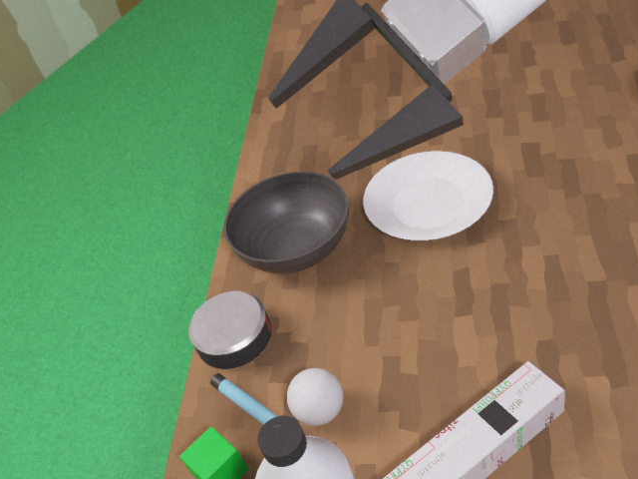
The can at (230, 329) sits 779 mm from the camera.
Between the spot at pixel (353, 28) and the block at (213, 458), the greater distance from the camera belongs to the block at (213, 458).
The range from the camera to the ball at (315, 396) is 682 mm.
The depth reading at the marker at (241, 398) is 741 mm.
